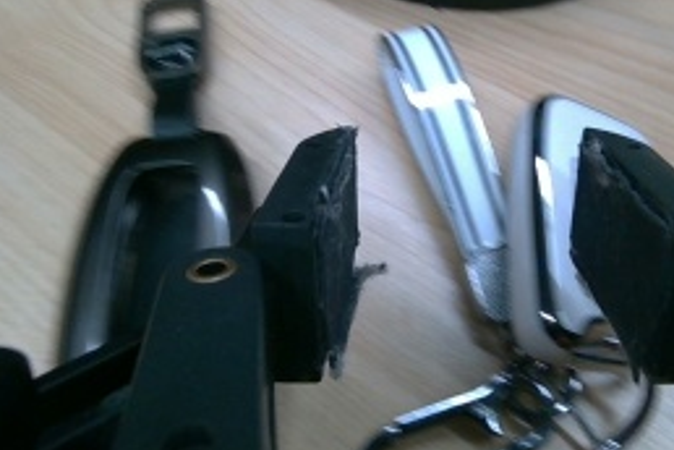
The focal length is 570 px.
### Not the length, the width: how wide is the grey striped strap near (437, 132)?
0.018 m

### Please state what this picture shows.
The picture shows the black jaws of a gripper above a light wood-grain surface, on which lie a dark, rounded case-like object and a white one with shiny trim, alongside a striped strap and metal clasps.

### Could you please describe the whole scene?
Two black gripper jaws with worn, frayed edges extend over a light surface with a wood-grain pattern. On the left lies a dark, glossy, rounded object with a recessed face and a fitting at its top, while on the right there is a white object with shiny edging beside a pale strap with dark stripes. Shiny metal clasps lie near the bottom right, and part of a dark object is visible at the top edge.

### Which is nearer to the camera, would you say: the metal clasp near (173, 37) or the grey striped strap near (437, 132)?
the grey striped strap

